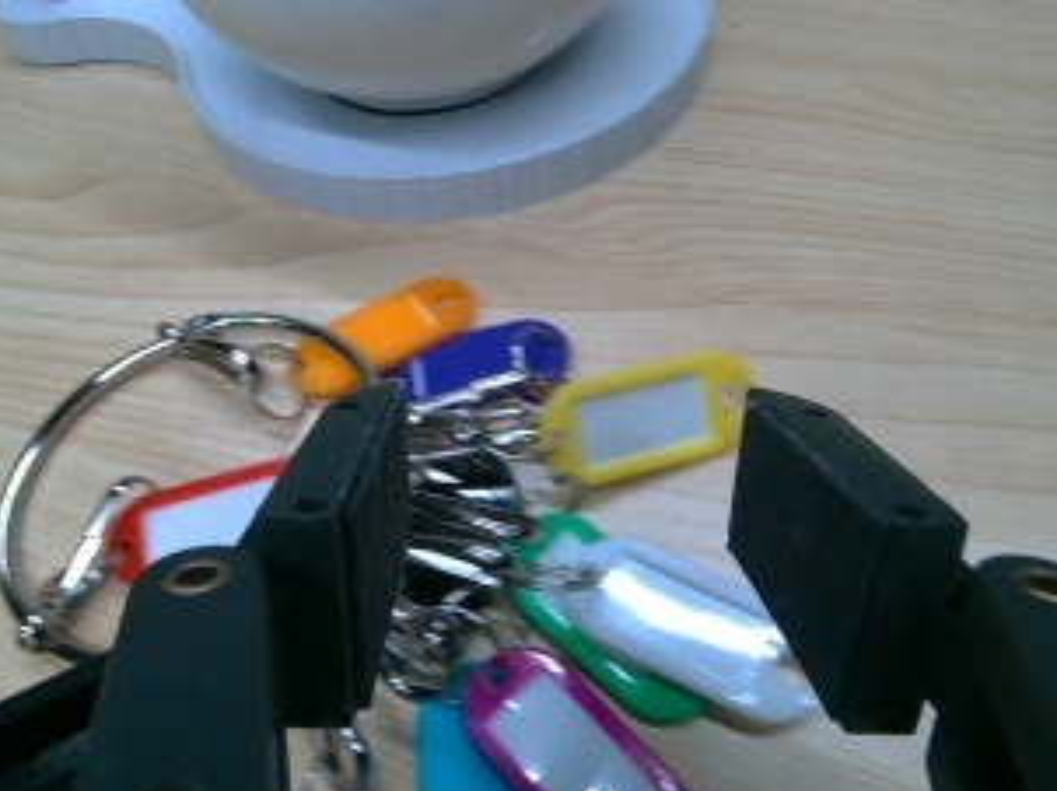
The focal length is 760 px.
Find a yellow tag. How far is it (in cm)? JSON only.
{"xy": [649, 418], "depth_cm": 15.5}
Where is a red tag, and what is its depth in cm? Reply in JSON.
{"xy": [194, 516], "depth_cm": 16.0}
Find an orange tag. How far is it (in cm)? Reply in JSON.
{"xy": [411, 320], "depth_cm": 18.2}
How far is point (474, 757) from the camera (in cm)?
12.5
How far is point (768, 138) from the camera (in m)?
0.215
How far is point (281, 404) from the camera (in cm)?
17.8
